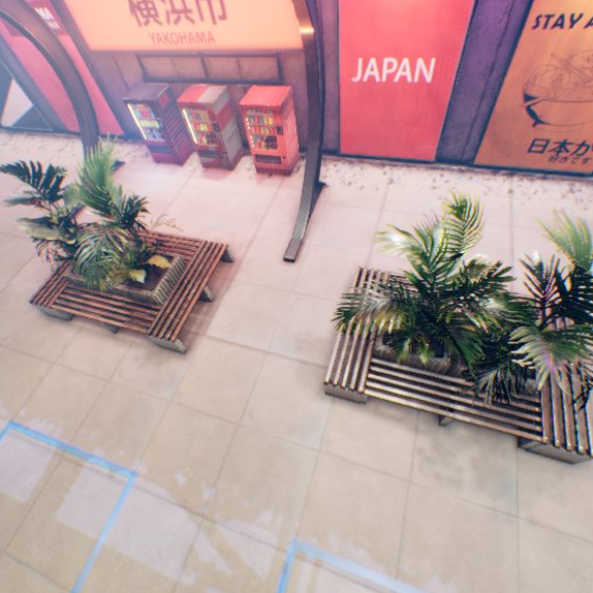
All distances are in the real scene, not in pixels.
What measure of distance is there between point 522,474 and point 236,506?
4517 mm

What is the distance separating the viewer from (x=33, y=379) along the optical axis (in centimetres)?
701

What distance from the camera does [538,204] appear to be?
8.19 metres

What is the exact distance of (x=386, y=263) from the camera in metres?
7.69

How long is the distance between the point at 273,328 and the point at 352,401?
223cm

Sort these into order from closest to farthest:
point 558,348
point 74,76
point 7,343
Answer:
point 558,348 → point 7,343 → point 74,76

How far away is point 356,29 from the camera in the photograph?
7.26 meters

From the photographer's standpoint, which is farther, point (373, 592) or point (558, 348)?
point (373, 592)

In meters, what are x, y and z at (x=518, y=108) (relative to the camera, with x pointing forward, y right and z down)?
(7.55, 4.95, -4.18)

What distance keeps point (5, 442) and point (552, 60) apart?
43.0 ft

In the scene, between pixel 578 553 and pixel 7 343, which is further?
pixel 7 343

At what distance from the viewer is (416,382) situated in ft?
20.0

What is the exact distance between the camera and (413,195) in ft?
29.0

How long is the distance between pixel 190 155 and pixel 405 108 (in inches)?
269

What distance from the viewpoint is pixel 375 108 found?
333 inches

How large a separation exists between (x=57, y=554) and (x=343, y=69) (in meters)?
11.1

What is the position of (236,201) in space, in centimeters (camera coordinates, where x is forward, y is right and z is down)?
(954, -175, -271)

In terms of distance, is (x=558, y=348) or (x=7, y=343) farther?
(x=7, y=343)

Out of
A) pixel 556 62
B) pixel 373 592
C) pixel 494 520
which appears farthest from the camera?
pixel 556 62

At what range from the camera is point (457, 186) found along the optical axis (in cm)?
886

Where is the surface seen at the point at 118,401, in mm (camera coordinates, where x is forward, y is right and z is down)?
(6521, -3571, 2104)

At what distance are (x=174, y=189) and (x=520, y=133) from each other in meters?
9.35

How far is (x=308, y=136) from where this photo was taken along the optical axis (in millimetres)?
7937
